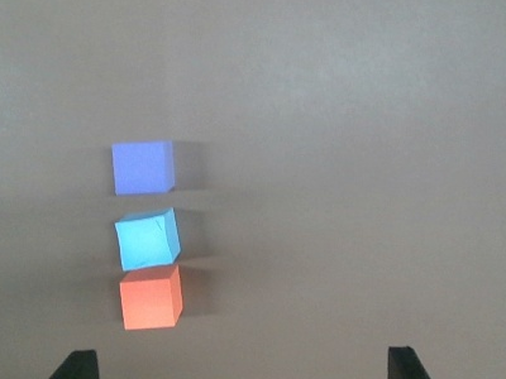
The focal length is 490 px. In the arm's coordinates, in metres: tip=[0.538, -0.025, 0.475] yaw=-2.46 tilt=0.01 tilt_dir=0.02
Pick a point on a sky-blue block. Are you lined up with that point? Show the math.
Sky-blue block: pixel (148, 234)
Going straight down, the gripper lands at: (266, 183)
Offset right in the picture ≈ -0.141 m
Offset up in the picture ≈ -0.052 m
Picture right, in the arm's axes = (cos(yaw), sin(yaw)) = (cos(-2.46), sin(-2.46)) = (-0.777, -0.630)
Picture up, in the arm's axes = (-sin(yaw), cos(yaw)) = (0.630, -0.777)
Move = offset right × picture right + offset up × picture up = -0.141 × (-0.777, -0.630) + (-0.052) × (0.630, -0.777) = (0.077, 0.129) m
Goal = tip + move = (0.538, -0.025) + (0.077, 0.129) = (0.615, 0.104) m
Distance to move = √(0.077² + 0.129²) = 0.150 m
Lined up (within 0.02 m)? 0.150 ≥ 0.02, so no
